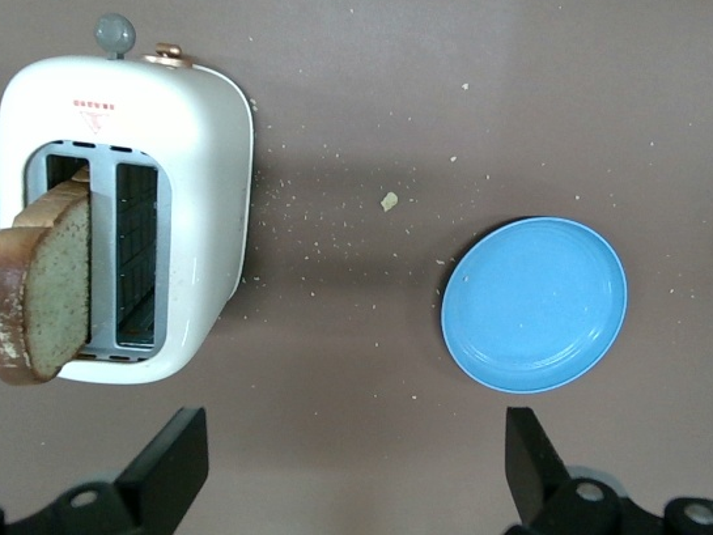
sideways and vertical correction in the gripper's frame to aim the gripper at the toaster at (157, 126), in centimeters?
13.3 centimeters left; 11.1 centimeters up
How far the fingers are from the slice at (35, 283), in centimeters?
~21.0 centimeters
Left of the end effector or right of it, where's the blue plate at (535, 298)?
Right
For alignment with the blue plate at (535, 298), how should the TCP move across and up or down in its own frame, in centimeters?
16.5 centimeters right; 4.7 centimeters down
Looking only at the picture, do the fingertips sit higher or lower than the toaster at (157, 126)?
Lower
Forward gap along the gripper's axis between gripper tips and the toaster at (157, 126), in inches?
~6.1 inches
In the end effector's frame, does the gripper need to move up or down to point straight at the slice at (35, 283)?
Up
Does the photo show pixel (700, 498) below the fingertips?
Yes
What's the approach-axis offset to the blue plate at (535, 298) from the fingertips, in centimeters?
~37.3 centimeters
